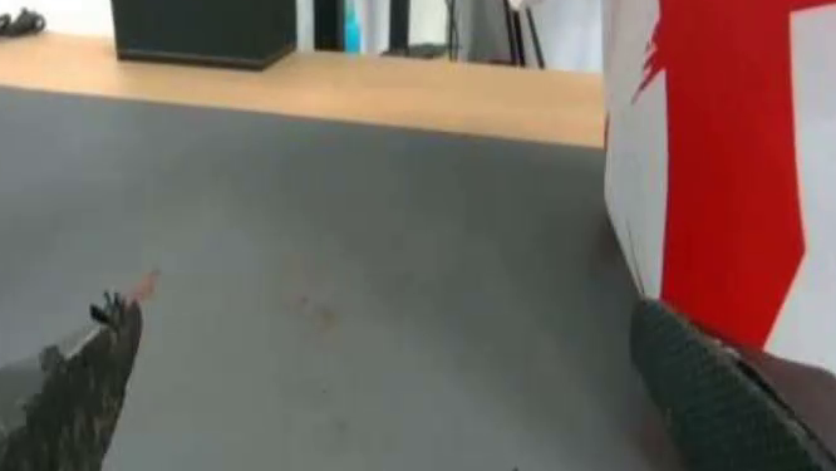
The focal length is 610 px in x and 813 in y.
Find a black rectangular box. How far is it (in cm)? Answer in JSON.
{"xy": [190, 4], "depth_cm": 71.8}
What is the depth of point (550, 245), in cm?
38.6
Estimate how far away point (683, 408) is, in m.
0.110
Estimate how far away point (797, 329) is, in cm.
17.1
